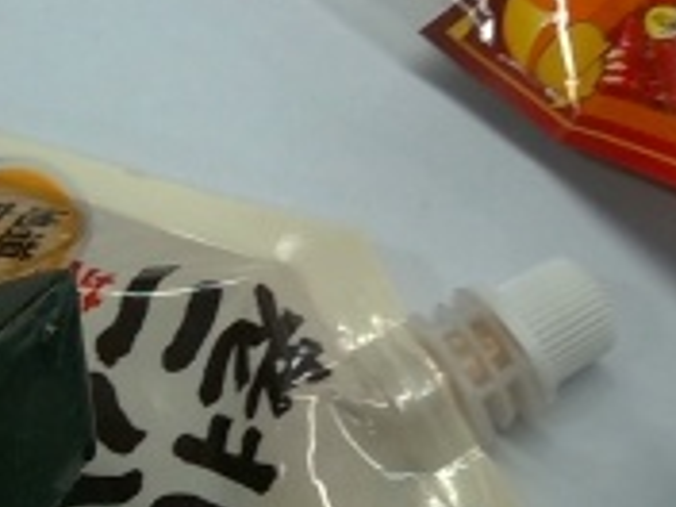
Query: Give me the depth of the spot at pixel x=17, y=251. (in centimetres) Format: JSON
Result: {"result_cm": 13.9}
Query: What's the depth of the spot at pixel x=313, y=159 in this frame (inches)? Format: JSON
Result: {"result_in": 6.4}
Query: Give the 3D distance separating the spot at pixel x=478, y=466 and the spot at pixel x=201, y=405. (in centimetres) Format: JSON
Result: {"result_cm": 4.1}
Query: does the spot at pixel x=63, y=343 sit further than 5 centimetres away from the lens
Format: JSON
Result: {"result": true}
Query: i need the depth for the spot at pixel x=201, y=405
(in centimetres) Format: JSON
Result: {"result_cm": 12.6}
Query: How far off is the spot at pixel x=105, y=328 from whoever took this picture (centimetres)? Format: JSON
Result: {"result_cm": 13.0}
